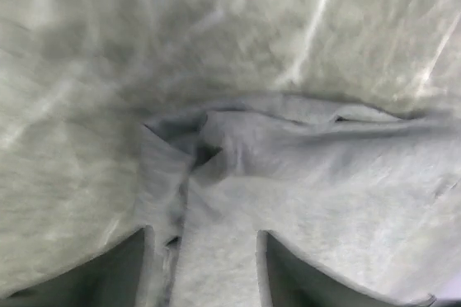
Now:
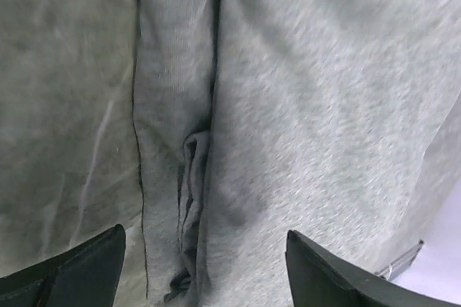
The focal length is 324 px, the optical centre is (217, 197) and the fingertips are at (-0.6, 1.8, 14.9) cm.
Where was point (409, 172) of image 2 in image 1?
[370, 268]
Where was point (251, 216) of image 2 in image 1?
[203, 299]
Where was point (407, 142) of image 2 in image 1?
[365, 250]
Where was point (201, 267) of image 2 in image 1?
out of view
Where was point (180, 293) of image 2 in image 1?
out of view
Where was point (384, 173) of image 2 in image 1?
[341, 270]
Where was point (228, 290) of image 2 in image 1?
out of view
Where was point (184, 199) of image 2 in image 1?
[163, 273]
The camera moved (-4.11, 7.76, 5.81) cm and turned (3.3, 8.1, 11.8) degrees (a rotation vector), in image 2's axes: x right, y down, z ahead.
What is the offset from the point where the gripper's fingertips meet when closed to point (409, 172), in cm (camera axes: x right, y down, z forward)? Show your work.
In image 1: (370, 268)
Lens distortion: small
With the camera's turn undone = (370, 268) rotated by (-3.3, -8.1, -11.8) degrees = (331, 256)
Parallax in y = 256 - 172 = 84 px
Pixels from centre = 256 - 197 = 59 px
Depth = (focal length * move down - pixels from centre * move ahead) / parallax = (324 * 7.76 - 59 * 5.81) / 84 = (2514.24 - 342.79) / 84 = 2171.45 / 84 = 25.9 cm
Right of the camera ≈ 15.6 cm
Down from the camera ≈ -2.1 cm
Offset = (right, down, depth) - fingertips = (15.6, -2.1, 25.9) - (-0.6, 1.8, 14.9) = (16.2, -3.9, 11.0) cm
Between the fingers? no
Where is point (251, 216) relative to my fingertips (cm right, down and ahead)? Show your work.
In image 1: (203, 299)
Lens distortion: small
With the camera's turn undone = (203, 299) rotated by (-3.3, -8.1, -11.8) degrees = (180, 327)
Parallax in y = 327 - 216 = 111 px
Pixels from centre = 327 - 197 = 130 px
Depth = (focal length * move down - pixels from centre * move ahead) / parallax = (324 * 7.76 - 130 * 5.81) / 111 = (2514.24 - 755.3) / 111 = 1758.94 / 111 = 15.8 cm
Right of the camera = (x - centre x) * depth / focal length = (251 - 217) * 15.8 / 324 = 1.7 cm
Down from the camera = (y - centre y) * depth / focal length = (216 - 197) * 15.8 / 324 = 0.9 cm
Offset = (right, down, depth) - fingertips = (1.7, 0.9, 15.8) - (-0.6, 1.8, 14.9) = (2.3, -0.9, 0.9) cm
Between the fingers? maybe
